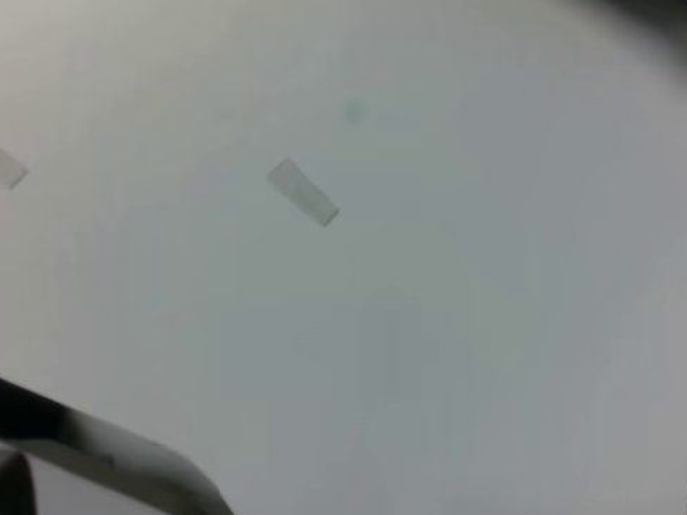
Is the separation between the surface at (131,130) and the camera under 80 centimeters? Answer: yes
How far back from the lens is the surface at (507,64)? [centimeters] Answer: 33.3
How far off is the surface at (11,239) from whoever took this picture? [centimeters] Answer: 33.6
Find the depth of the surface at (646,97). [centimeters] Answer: 33.4
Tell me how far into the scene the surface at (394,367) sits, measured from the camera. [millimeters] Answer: 342
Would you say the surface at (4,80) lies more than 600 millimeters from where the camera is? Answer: no
